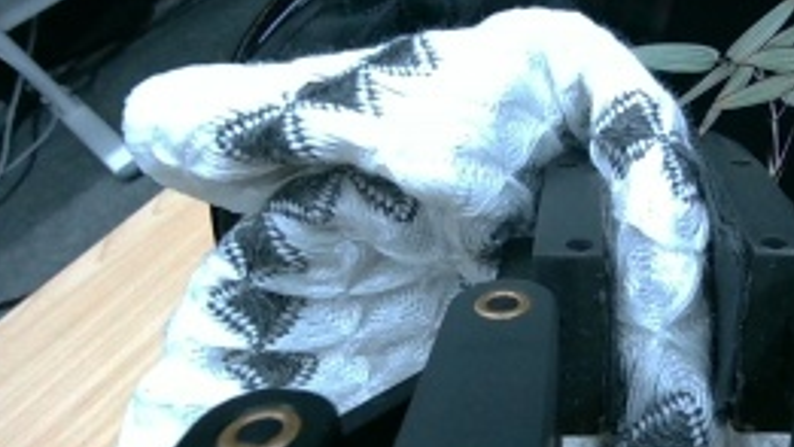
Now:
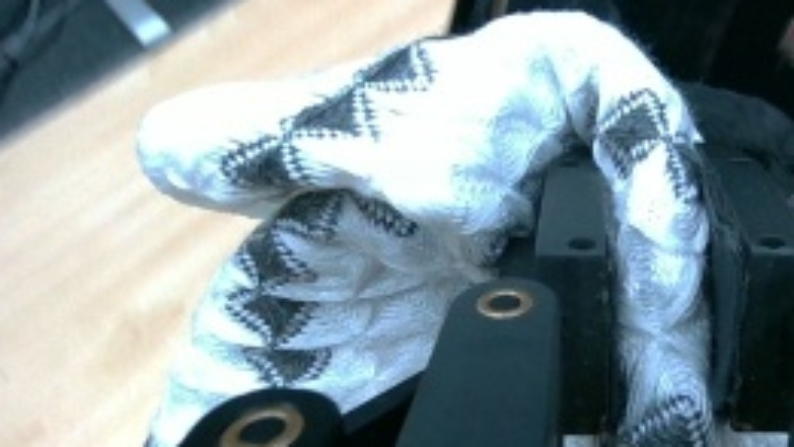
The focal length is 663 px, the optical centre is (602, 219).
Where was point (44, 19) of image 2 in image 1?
[15, 158]
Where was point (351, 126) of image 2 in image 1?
moved
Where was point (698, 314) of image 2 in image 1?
moved
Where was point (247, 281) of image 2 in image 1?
moved
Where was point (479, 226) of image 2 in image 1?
moved
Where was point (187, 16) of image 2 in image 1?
hidden
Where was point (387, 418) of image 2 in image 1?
on the gripper
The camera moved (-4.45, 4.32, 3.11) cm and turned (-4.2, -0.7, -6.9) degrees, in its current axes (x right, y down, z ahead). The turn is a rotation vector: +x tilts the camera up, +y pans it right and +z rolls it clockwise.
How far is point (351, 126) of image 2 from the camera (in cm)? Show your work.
In image 1: it moved, so can't triangulate
Depth ≈ 8.7 cm
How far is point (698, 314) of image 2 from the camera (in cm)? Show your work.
In image 1: it moved, so can't triangulate
Depth ≈ 8.8 cm
